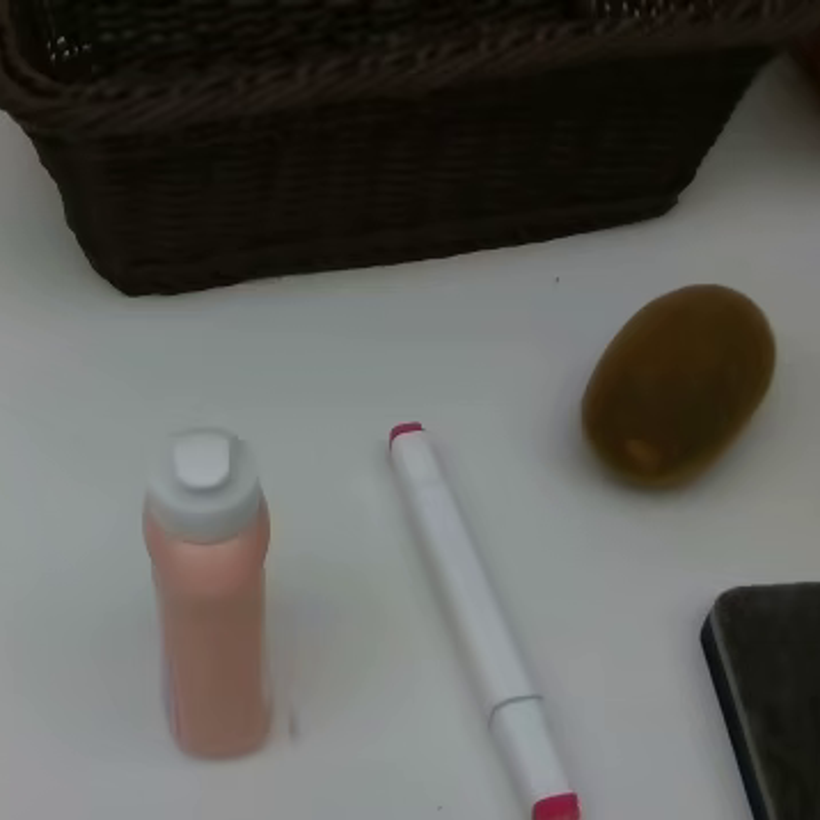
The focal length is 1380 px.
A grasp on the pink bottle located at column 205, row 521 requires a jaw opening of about 0.028 m.
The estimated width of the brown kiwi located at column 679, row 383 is 0.052 m.
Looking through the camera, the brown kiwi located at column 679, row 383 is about 0.462 m away.
